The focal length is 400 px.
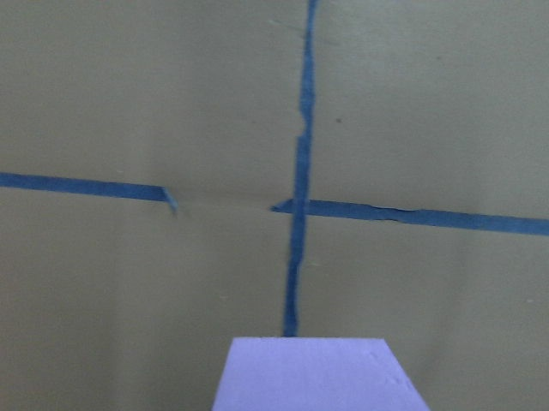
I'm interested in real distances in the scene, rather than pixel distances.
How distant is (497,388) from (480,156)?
0.483 feet

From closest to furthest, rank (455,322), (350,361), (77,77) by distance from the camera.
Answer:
(350,361) → (455,322) → (77,77)

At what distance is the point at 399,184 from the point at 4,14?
297mm

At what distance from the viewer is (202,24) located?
0.872ft

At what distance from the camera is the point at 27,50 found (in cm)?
27.6

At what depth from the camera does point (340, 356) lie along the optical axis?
0.116m

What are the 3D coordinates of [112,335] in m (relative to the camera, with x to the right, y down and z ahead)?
(-0.111, 0.089, 0.270)

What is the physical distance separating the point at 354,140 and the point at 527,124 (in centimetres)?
10.8

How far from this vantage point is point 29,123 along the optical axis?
0.905 ft

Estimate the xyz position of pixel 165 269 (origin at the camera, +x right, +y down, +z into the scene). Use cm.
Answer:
(-7.4, 4.4, 26.7)

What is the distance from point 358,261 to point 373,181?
53 millimetres

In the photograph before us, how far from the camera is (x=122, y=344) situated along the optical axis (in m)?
0.269

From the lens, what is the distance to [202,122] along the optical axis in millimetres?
265

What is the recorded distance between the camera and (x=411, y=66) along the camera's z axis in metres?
0.255

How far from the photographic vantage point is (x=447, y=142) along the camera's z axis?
0.253m

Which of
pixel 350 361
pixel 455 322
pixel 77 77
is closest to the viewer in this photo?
pixel 350 361

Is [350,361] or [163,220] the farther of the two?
[163,220]

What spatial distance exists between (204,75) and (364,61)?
105 millimetres

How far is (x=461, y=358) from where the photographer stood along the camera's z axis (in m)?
0.251

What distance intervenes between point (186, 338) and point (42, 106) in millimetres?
189

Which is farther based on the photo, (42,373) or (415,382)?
(42,373)

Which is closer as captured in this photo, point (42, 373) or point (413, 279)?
point (413, 279)

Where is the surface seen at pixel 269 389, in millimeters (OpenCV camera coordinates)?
(-1, 48, 102)
